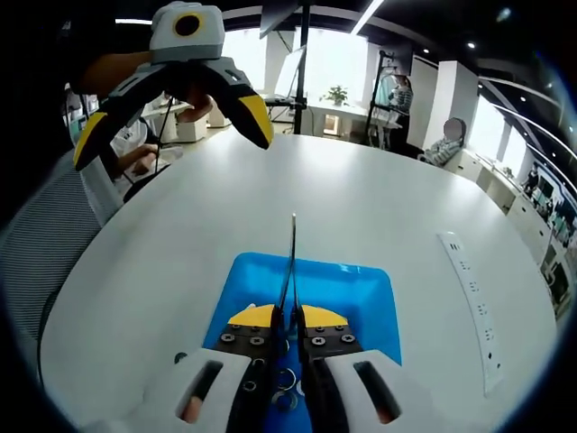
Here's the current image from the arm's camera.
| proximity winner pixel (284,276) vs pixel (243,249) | pixel (284,276) |
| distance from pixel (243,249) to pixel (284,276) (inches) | 3.3 |
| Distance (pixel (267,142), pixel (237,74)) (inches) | 3.5 |
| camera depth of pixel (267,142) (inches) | 4.9 |
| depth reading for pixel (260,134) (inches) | 4.9 |
